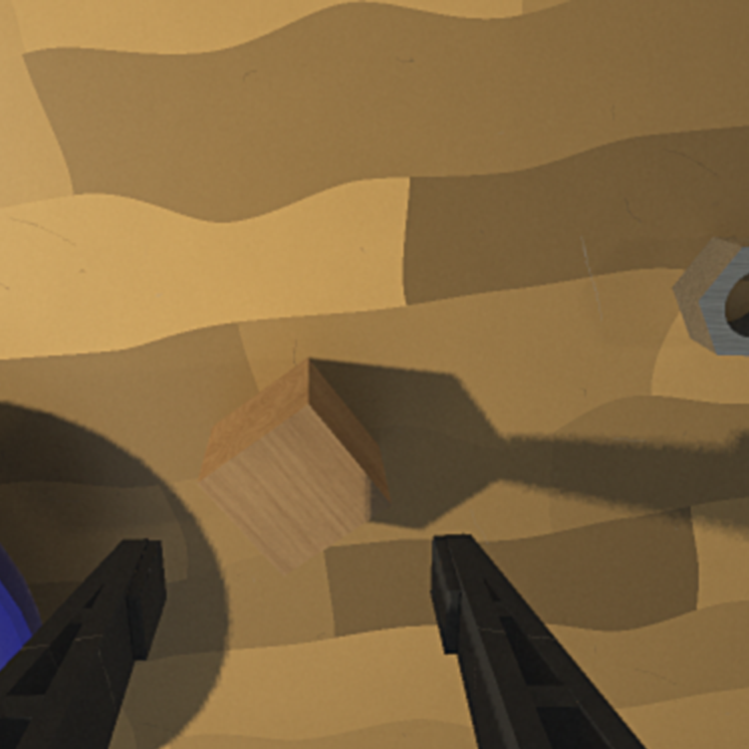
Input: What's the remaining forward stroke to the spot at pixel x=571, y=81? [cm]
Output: 6.7 cm
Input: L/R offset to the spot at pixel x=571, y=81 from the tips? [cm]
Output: right 6.0 cm
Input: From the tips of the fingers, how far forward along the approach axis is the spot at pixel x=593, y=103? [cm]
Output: 6.7 cm
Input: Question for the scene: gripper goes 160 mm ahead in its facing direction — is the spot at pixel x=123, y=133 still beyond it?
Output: no
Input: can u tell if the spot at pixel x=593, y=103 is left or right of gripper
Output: right
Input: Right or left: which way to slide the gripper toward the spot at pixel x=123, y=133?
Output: left
